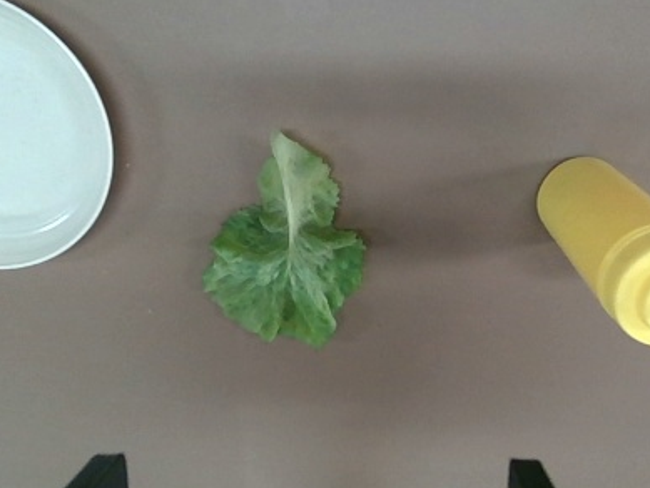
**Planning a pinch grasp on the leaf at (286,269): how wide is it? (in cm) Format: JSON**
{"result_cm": 11.0}

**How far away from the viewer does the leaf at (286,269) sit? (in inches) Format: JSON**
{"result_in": 19.0}

